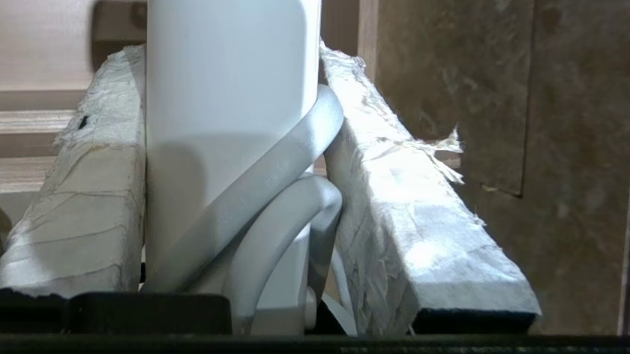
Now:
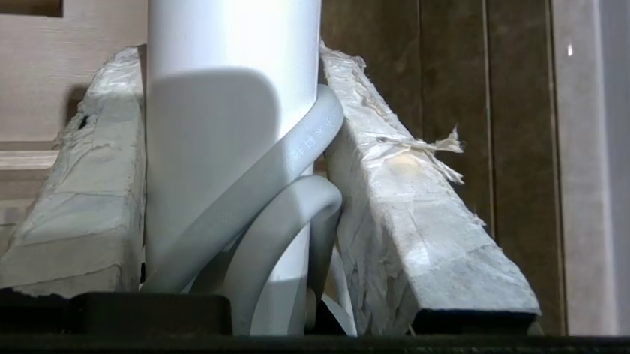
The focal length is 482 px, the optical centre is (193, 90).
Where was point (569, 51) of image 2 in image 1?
out of view
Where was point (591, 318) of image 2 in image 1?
out of view
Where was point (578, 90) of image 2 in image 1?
out of view
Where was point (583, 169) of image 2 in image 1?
out of view
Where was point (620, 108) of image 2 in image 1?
out of view
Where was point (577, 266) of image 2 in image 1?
out of view
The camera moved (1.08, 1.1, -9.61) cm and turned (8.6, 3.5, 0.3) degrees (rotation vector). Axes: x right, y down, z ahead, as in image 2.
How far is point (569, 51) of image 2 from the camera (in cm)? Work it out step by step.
Match in image 1: out of view, so can't triangulate
Depth by eye ≈ 36.4 cm
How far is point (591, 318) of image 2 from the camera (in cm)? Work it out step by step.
Match in image 1: out of view, so can't triangulate
Depth by eye ≈ 35.0 cm
